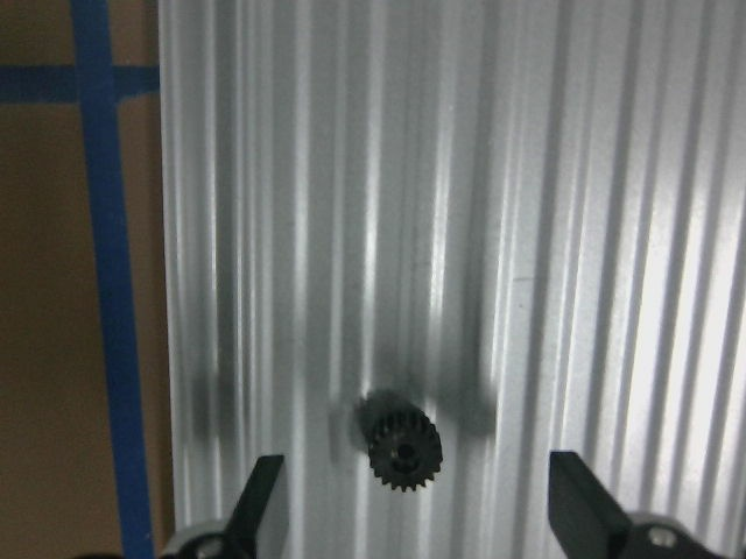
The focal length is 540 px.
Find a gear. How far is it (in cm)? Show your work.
Position in the image: (405, 451)
Endpoints: (394, 411), (415, 489)
Size in pixels = √((415 - 394)² + (489 - 411)²) = 81 px
True size ≈ 2.3 cm
Depth = focal length × true size / size in pixels = 540 × 2.3 / 81 = 15.3 cm
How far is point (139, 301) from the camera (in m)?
0.160
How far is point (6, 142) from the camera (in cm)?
15.1
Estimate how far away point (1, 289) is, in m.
0.158
